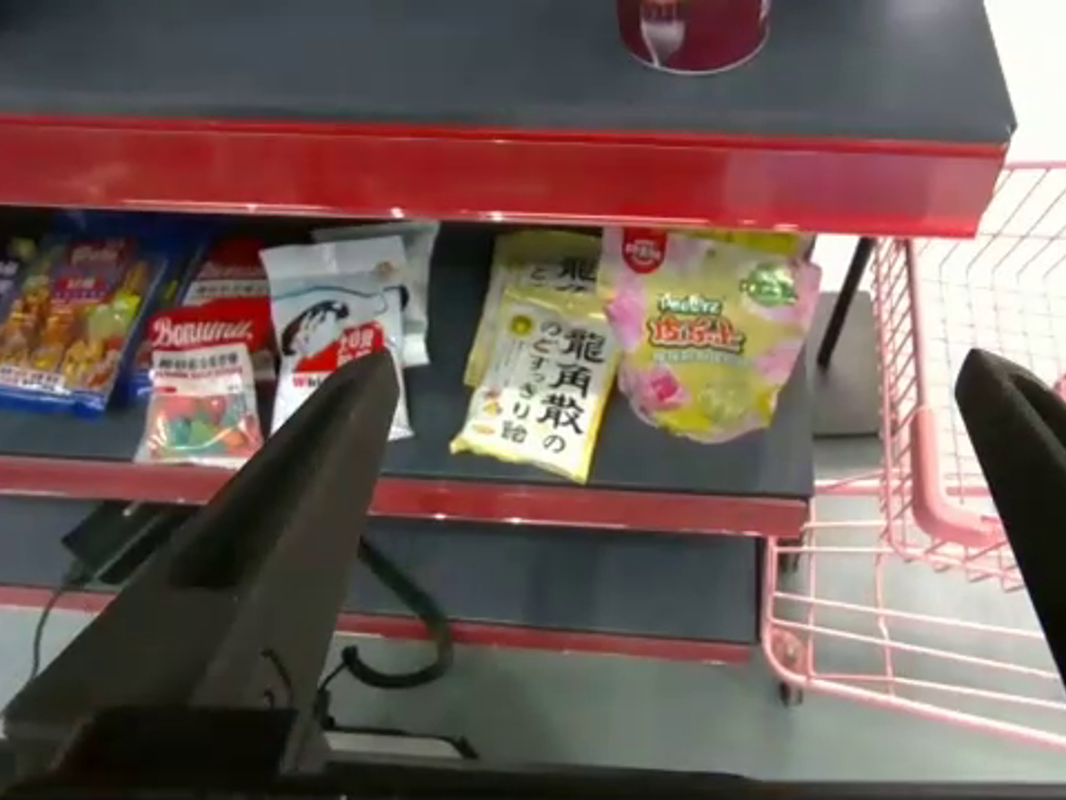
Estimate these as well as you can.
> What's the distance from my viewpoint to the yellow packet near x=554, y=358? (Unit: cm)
approx. 70.1 cm
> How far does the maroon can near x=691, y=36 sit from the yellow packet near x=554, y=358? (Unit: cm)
approx. 43.4 cm
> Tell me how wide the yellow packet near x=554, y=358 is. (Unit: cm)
approx. 11.7 cm
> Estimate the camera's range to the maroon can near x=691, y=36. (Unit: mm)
approx. 289 mm
